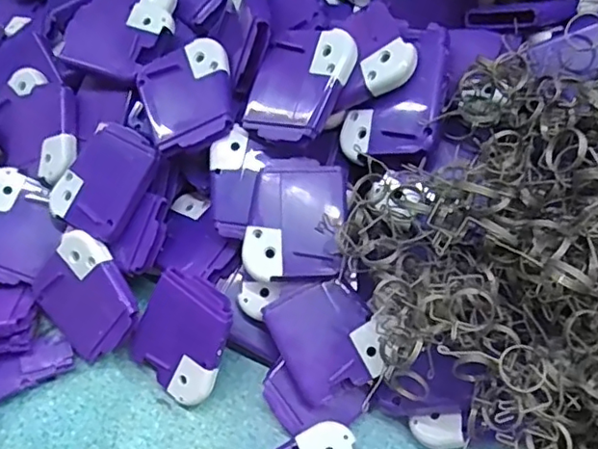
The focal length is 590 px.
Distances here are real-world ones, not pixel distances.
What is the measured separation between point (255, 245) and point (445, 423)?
0.422 feet

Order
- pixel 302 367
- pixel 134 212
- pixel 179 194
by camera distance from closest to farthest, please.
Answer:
1. pixel 302 367
2. pixel 134 212
3. pixel 179 194

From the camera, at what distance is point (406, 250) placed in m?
0.270

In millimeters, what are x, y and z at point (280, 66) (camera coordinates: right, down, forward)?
(-10, -84, 311)

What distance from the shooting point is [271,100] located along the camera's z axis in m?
0.305

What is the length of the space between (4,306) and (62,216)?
5.9 centimetres

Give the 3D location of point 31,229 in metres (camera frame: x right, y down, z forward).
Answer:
(-0.155, 0.003, 0.341)

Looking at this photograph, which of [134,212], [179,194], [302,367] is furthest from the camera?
[179,194]

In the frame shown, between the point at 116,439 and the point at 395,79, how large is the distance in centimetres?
23.5

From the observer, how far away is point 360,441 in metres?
0.302

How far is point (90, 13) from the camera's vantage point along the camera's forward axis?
35.9 cm

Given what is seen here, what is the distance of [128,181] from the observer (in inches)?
12.46

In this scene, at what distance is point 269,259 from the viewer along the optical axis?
293mm

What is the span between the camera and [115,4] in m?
0.360

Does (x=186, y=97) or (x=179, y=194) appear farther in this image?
(x=179, y=194)

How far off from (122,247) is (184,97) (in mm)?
89

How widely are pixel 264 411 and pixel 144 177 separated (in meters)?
0.141

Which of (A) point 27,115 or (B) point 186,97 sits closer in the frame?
(B) point 186,97

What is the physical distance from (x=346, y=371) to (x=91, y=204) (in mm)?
165

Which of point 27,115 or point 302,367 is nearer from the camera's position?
point 302,367

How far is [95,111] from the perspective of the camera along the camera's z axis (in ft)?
1.172

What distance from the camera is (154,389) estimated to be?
322 millimetres

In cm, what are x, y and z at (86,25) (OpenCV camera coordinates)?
(-12.9, -12.0, 35.7)
